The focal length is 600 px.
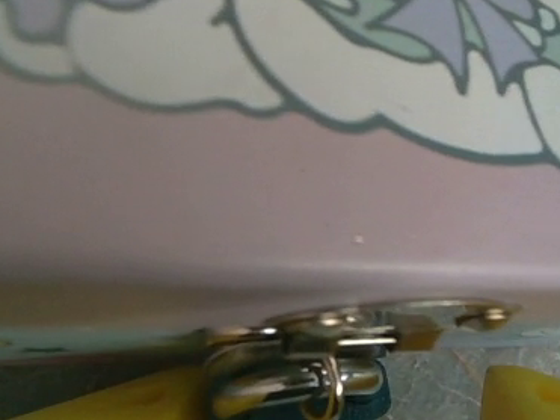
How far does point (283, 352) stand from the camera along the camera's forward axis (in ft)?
0.214

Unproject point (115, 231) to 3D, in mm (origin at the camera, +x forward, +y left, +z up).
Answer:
(37, 10, -1)

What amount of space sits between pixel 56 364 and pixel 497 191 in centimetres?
7.8

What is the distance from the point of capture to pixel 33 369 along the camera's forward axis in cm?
9.6

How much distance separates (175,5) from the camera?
0.131 ft

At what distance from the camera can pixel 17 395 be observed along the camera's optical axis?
0.094m

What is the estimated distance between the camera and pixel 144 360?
0.321ft

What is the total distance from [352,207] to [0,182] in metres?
0.021

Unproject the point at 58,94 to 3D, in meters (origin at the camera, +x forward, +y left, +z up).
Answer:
(0.038, 0.014, 0.007)

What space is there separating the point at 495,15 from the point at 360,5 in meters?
0.012

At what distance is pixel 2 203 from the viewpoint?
36 mm

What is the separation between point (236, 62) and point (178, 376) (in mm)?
60

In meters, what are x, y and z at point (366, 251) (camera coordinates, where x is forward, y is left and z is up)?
(0.039, -0.006, -0.003)

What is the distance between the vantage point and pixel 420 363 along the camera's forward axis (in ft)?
0.391

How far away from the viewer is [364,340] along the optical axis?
6.2cm

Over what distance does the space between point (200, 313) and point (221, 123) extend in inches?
0.71

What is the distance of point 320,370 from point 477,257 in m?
0.030

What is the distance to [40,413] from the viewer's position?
79 mm
